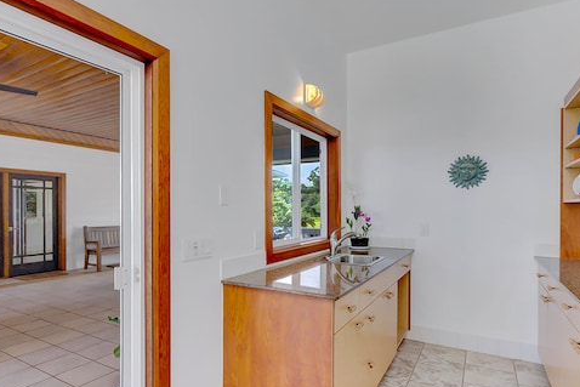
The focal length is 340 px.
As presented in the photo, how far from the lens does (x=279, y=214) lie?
2985 millimetres

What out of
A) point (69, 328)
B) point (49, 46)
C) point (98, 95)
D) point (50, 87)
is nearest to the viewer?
point (49, 46)

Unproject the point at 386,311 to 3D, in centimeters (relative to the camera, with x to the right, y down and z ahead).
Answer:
(68, 84, 240)

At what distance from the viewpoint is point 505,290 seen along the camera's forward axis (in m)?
3.02

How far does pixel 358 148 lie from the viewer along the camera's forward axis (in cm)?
366

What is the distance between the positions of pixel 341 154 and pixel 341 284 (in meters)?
1.98

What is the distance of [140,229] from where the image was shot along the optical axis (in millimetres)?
1495

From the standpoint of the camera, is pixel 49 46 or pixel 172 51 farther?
pixel 172 51

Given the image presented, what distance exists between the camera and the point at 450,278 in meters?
3.21

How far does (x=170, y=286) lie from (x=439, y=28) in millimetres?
3259

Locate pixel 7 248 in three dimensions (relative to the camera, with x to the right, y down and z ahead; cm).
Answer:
(-359, 70, 417)

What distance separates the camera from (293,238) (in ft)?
10.3

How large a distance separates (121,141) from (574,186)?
10.1 feet

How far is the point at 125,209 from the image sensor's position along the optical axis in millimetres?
1501

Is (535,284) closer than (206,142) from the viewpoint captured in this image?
No

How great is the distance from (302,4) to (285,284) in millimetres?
2264

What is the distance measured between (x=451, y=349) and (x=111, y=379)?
2.92 meters

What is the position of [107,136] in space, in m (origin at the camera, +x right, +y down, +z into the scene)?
(-1.04, -0.32, 1.92)

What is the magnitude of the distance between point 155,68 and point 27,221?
13.6 ft

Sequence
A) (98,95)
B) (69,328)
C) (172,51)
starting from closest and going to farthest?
(172,51), (98,95), (69,328)

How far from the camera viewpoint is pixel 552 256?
286cm

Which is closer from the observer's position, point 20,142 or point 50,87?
point 50,87

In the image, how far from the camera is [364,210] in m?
3.59
